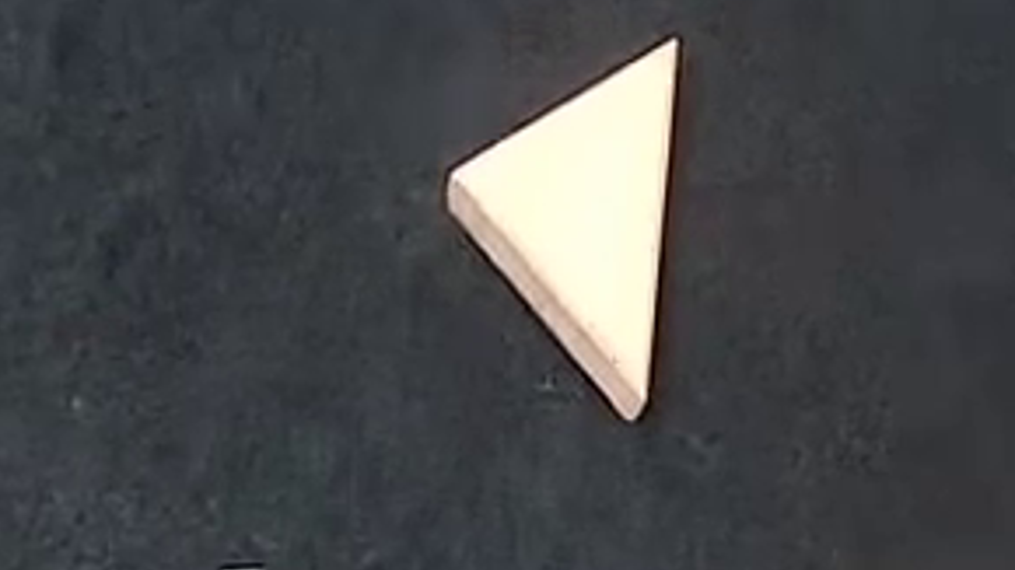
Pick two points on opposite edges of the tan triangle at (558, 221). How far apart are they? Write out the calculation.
True span ≈ 2.5 cm
Edges: (451, 212), (663, 231)
Apparent span = √((663 - 451)² + (231 - 212)²) = 213 px
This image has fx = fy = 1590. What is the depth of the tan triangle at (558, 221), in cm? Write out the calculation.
Depth = focal length × true span / apparent span = 1590 × 2.5 / 213 = 18.7 cm
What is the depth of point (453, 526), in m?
0.176
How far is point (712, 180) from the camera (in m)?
0.195
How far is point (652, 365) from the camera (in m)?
0.186
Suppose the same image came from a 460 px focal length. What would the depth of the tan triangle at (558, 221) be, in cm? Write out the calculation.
Depth = focal length × true span / apparent span = 460 × 2.5 / 213 = 5.4 cm
